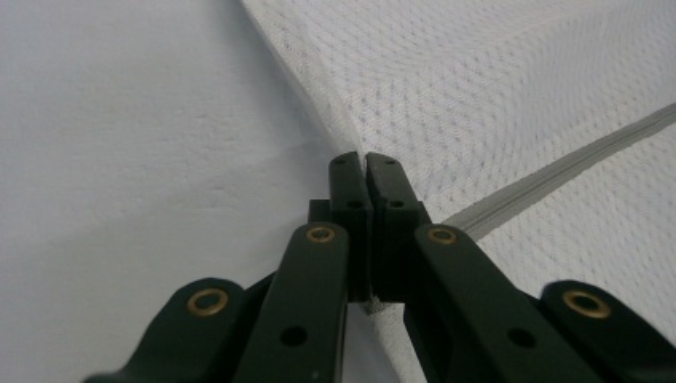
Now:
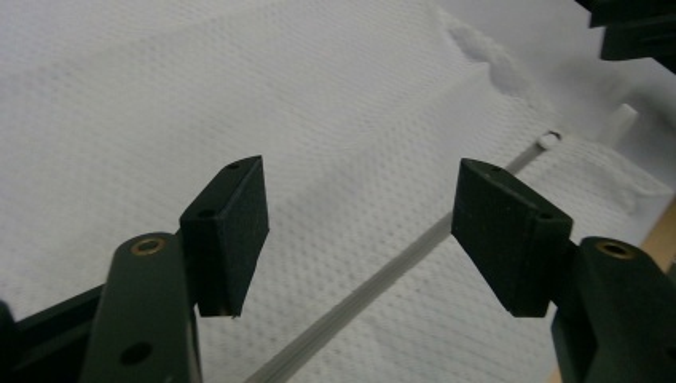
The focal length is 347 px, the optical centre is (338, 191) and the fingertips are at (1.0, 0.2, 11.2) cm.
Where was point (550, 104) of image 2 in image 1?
out of view
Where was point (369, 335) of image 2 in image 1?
[606, 191]
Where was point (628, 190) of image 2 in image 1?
out of view
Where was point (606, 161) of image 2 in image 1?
out of view
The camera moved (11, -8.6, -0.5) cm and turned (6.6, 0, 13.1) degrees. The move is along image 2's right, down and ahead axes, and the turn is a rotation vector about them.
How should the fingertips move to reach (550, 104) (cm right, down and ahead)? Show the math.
Match in image 1: out of view, so can't triangulate
Estimated depth ~ 29.4 cm
Right of the camera ~ 18.2 cm
Down from the camera ~ -7.5 cm
From the fingertips = (right, down, depth) - fingertips = (18.2, -7.5, 29.4) - (1.0, 0.2, 11.2) = (17.2, -7.7, 18.2) cm
Is that point where the fingertips would close? no
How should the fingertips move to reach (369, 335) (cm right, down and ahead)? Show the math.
Match in image 1: (606, 191)
Lens distortion: small
With the camera's turn undone = (606, 191) rotated by (-6.6, 0, -13.1) degrees = (603, 170)
Disparity in x = 603 - 369 = 234 px
Pixels from centre = 603 - 338 = 265 px
Depth = (focal length * move right - pixels from centre * move ahead) / disparity = (347 * 11 - 265 * (-0.5)) / 234 = (3817 - (-132.5)) / 234 = 3949.5 / 234 = 16.9 cm
Right of the camera = (x - centre x) * depth / focal length = (369 - 338) * 16.9 / 347 = 1.5 cm
Down from the camera = (y - centre y) * depth / focal length = (335 - 191) * 16.9 / 347 = 7.0 cm
From the fingertips = (right, down, depth) - fingertips = (1.5, 7.0, 16.9) - (1.0, 0.2, 11.2) = (0.5, 6.8, 5.7) cm
Is that point where the fingertips would close? no
